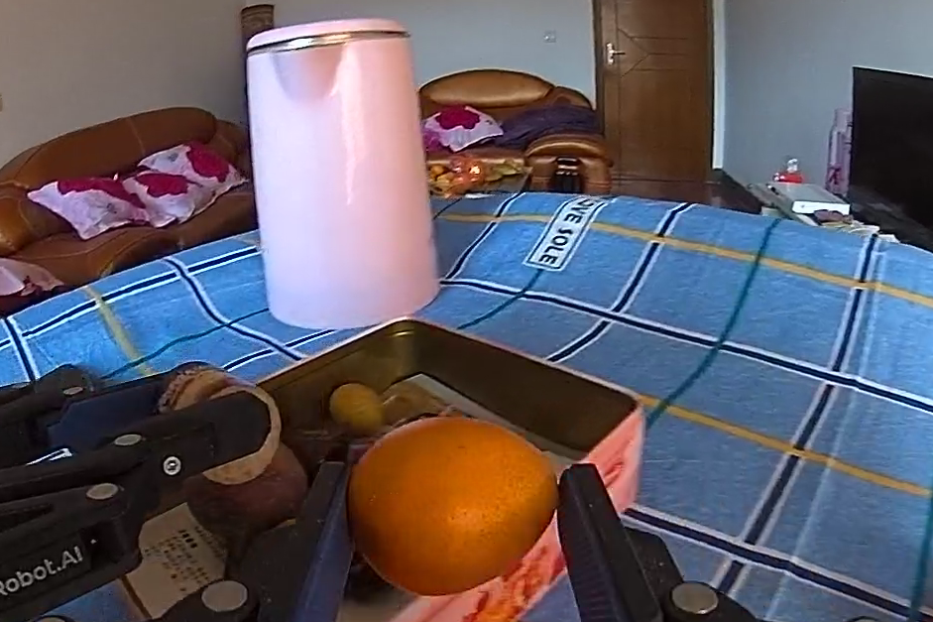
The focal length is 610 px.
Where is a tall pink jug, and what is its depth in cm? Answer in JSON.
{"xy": [333, 102], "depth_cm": 37.6}
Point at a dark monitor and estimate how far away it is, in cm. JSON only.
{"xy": [922, 133], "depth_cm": 127.3}
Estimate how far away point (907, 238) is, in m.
1.40
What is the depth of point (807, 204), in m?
1.84
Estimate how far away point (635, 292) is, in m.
0.41
